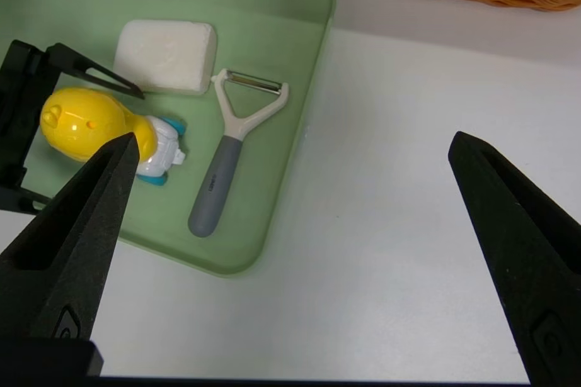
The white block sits 34.9 cm from the camera.
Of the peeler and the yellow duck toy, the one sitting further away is the peeler.
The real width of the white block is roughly 6.2 cm.
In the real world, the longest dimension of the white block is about 8.8 cm.
